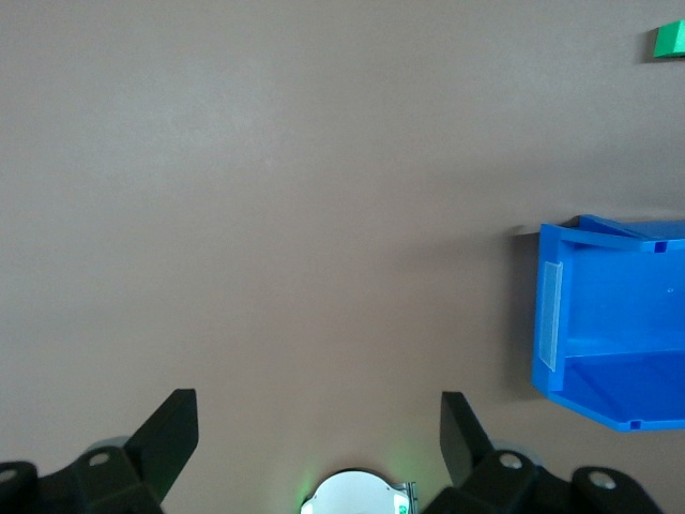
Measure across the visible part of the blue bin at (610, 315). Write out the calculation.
Real size ≈ 26.6 cm
Edges: (609, 220), (609, 425)
Size in pixels = 425 − 220 = 205 px
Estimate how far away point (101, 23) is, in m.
0.537
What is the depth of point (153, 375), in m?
0.660
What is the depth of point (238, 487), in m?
0.709
